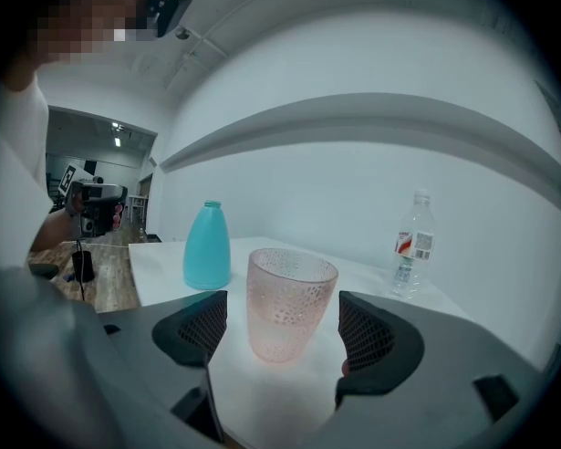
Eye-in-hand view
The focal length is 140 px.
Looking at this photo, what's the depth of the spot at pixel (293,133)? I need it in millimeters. 763 mm
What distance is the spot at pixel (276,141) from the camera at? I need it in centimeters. 82.7 cm
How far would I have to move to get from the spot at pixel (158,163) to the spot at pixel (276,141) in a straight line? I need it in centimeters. 284.7 cm
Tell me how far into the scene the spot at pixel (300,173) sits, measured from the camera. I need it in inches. 28.8 in
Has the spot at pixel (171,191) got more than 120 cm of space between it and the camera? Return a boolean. true
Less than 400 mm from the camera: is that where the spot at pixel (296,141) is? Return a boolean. false
